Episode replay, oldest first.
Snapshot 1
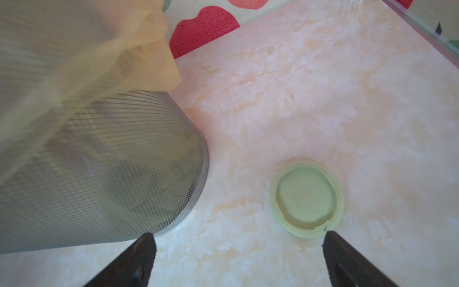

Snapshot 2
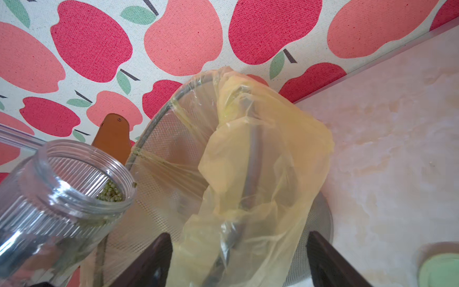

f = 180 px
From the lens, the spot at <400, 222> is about 9.4 inches away.
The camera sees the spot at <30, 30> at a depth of 15.2 inches.
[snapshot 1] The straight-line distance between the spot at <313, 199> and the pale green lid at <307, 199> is 0.3 inches.
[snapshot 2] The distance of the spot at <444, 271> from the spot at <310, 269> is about 9.9 inches.
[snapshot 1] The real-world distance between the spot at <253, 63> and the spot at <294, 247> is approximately 11.3 inches.
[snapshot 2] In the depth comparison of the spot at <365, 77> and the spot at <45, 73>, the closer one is the spot at <365, 77>.
